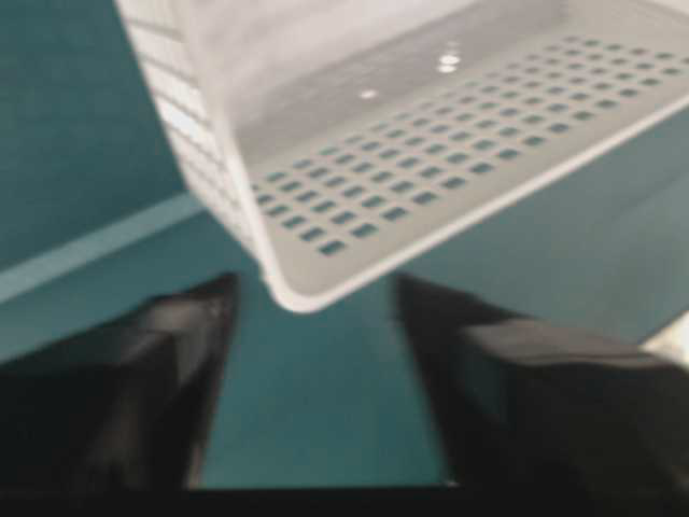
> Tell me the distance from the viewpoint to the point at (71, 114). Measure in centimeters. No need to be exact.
31 cm
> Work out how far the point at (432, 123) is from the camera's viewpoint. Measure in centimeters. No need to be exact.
34 cm
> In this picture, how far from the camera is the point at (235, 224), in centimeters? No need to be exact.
27 cm
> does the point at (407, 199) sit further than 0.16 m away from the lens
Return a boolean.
True
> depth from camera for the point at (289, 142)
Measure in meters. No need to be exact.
0.36 m
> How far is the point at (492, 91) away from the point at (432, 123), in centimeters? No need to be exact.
4 cm
